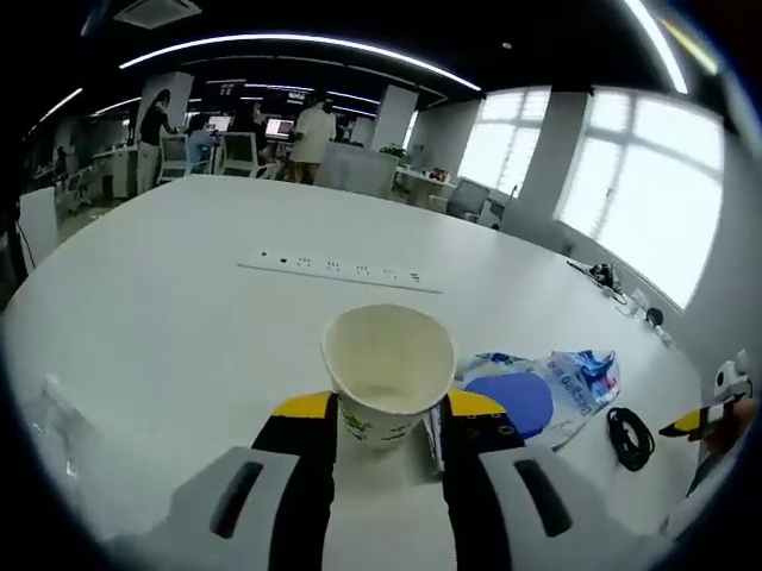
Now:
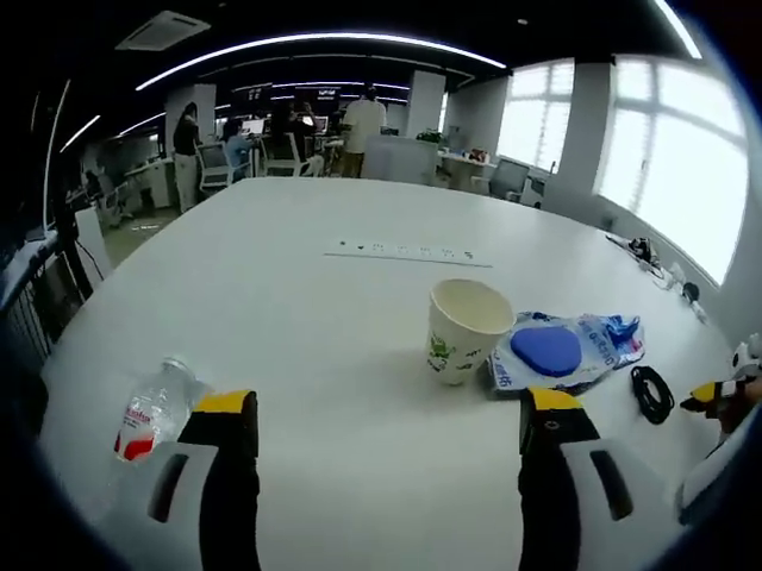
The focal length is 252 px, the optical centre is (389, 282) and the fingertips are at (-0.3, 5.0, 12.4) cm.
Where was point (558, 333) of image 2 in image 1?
[524, 380]
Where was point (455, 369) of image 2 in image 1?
[381, 440]
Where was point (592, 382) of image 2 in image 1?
[567, 440]
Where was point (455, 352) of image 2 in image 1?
[372, 428]
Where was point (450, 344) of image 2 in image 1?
[363, 419]
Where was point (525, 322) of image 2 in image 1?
[482, 367]
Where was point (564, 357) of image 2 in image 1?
[532, 411]
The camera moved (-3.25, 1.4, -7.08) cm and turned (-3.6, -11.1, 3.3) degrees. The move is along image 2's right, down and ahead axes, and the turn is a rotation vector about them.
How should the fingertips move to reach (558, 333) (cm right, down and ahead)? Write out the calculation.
Same point in image 1: (524, 380)
Lens distortion: too large to triangulate
Depth by eye ≈ 26.8 cm
Right of the camera ≈ 22.0 cm
Down from the camera ≈ 6.6 cm
From the fingertips = (right, down, depth) - fingertips = (22.0, 6.6, 26.8) - (-0.3, 5.0, 12.4) = (22.3, 1.6, 14.4) cm
Would closing now pinch that exact spot? no
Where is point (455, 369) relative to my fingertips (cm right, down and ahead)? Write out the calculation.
Same point in image 1: (381, 440)
Lens distortion: too large to triangulate
Depth by eye ≈ 19.7 cm
Right of the camera ≈ 5.5 cm
Down from the camera ≈ 7.3 cm
From the fingertips = (right, down, depth) - fingertips = (5.5, 7.3, 19.7) - (-0.3, 5.0, 12.4) = (5.8, 2.3, 7.3) cm
Would closing now pinch that exact spot? no
